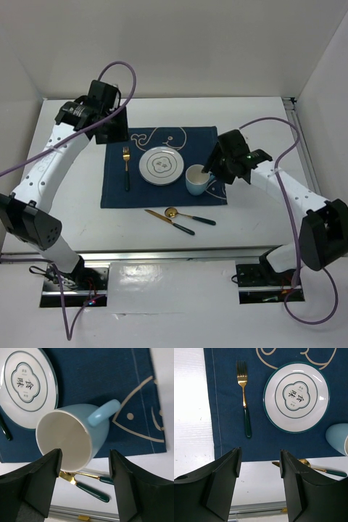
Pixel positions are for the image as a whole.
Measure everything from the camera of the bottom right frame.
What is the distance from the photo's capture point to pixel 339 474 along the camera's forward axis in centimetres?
44.7

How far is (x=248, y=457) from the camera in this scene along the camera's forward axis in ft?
1.323

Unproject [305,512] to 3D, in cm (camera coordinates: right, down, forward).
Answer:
(2.1, 3.7, 6.6)

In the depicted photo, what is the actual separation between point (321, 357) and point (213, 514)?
415mm

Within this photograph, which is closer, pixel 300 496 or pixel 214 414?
pixel 300 496

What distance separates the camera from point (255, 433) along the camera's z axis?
15.32 inches

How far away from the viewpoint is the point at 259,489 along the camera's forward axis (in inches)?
17.17

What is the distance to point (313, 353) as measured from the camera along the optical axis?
357mm

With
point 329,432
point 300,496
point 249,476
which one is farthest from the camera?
point 249,476

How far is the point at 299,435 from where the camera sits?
405 millimetres

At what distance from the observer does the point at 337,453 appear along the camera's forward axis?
1.415 feet

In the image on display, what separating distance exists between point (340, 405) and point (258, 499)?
1.230 feet

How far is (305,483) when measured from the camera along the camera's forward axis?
6.3 cm

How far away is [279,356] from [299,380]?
0.261ft

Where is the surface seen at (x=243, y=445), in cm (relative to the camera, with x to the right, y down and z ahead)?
(-4.8, 2.9, 39.4)

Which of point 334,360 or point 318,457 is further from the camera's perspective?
point 318,457

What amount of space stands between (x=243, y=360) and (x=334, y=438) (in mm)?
301
